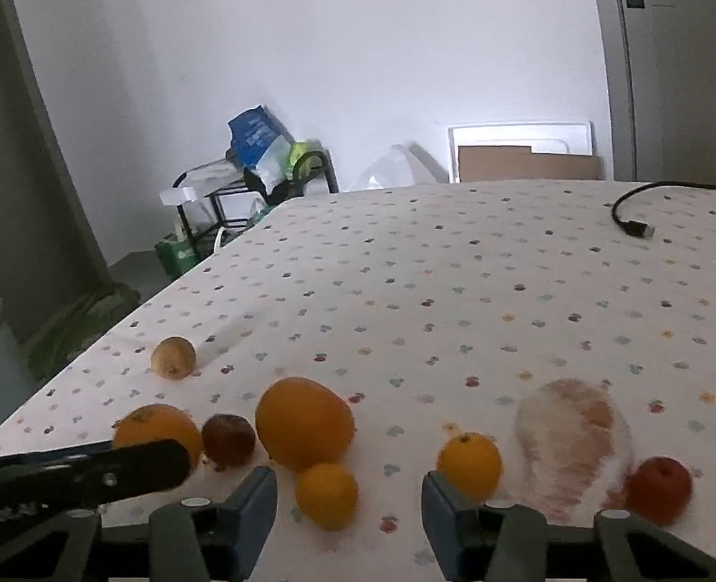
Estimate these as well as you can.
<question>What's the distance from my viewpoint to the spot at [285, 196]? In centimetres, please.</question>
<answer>I'd say 193.4cm.</answer>
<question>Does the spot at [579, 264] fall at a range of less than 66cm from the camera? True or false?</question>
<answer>True</answer>
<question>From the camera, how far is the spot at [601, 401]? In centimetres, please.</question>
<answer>It's about 19.2cm away.</answer>
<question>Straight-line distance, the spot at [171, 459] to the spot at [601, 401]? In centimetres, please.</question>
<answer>I get 16.1cm.</answer>
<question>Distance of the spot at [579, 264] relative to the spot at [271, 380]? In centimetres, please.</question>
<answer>Roughly 20.6cm.</answer>
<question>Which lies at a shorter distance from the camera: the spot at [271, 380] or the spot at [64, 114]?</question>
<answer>I'd say the spot at [271, 380].</answer>
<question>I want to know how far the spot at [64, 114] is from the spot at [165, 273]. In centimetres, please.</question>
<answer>About 106.4cm apart.</answer>
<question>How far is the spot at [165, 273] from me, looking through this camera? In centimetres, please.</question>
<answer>I'd say 246.6cm.</answer>
